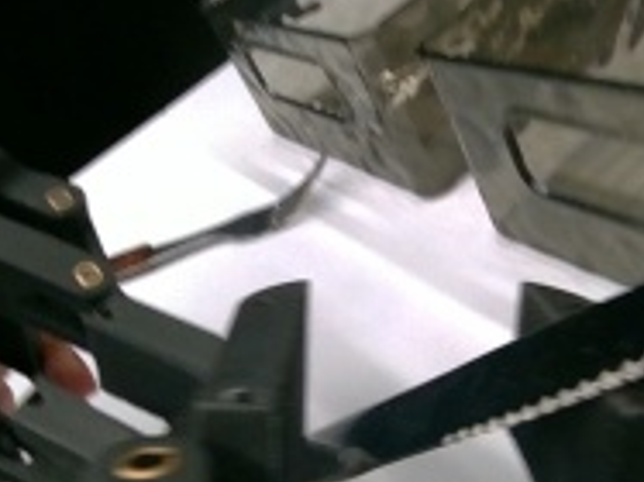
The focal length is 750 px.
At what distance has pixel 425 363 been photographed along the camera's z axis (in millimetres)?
240

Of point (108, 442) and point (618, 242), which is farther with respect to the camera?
point (618, 242)

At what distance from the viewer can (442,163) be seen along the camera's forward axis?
0.302 meters

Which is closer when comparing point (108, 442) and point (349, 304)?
point (108, 442)

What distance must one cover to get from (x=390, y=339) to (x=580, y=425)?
17.9 cm

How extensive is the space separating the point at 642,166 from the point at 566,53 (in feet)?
0.158

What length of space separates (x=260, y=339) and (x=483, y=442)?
13.7 centimetres

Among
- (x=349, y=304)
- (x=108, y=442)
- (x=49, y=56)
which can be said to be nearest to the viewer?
(x=108, y=442)

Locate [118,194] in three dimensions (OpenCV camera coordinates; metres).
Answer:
(-0.124, -0.028, 0.465)

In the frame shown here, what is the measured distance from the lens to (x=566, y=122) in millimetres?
193

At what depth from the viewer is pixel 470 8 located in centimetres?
26.9

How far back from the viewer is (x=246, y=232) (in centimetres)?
35.3

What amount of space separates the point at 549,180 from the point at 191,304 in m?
0.174

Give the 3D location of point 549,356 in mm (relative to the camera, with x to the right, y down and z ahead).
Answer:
(24, 12, 77)

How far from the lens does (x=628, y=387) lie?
0.072m

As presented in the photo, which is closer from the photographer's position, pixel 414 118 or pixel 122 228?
pixel 414 118

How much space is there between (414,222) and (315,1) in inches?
6.82

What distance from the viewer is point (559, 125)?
0.197m

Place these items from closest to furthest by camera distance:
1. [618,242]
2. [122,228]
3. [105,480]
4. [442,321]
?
[105,480]
[618,242]
[442,321]
[122,228]

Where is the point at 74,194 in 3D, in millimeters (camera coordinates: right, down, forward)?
(-54, -10, 164)

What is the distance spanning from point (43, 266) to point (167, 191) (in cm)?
28.8

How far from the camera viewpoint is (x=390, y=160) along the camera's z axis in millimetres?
310

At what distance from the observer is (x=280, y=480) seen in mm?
75
